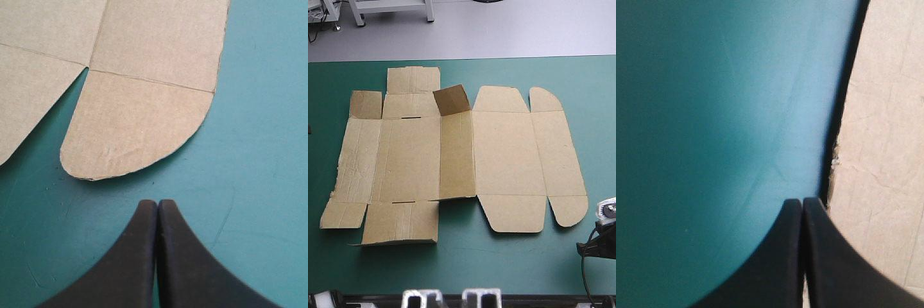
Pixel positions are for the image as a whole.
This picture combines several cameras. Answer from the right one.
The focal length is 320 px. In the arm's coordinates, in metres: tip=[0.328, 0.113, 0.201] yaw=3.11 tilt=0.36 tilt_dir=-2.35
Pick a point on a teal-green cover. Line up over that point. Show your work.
Teal-green cover: at (693, 128)
Spot straight below the gripper: (760, 165)
Offset right in the picture ≈ -0.046 m
Offset up in the picture ≈ 0.030 m
Picture right, in the arm's axes = (cos(yaw), sin(yaw)) = (cos(3.11), sin(3.11)) = (-1.000, 0.032)
Picture up, in the arm's axes = (-sin(yaw), cos(yaw)) = (-0.032, -1.000)
Move = offset right * picture right + offset up * picture up = -0.046 * (-1.000, 0.032) + 0.030 * (-0.032, -1.000) = (0.045, -0.031) m
Goal = tip + move = (0.328, 0.113) + (0.045, -0.031) = (0.373, 0.082) m
Length of the move = sqrt(0.045^2 + (-0.031)^2) = 0.055 m
Lined up already (within 0.02 m)? 0.055 >= 0.02, so no
